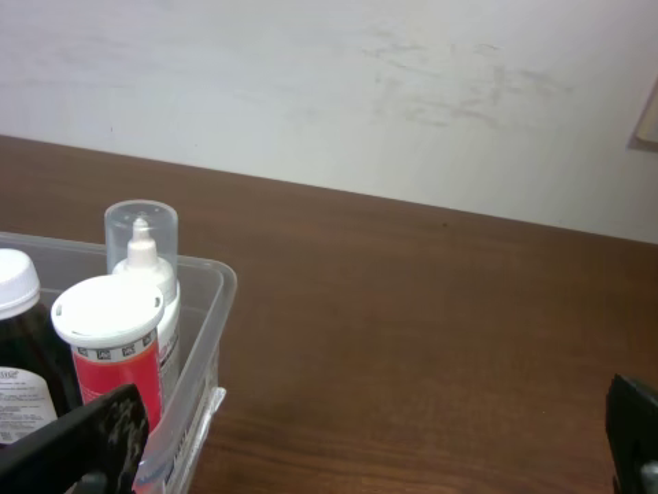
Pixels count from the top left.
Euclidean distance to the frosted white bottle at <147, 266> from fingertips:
14.6 centimeters.
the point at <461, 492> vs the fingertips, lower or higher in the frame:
Lower.
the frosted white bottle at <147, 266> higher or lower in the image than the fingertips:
Higher.
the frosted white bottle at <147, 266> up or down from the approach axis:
Down.
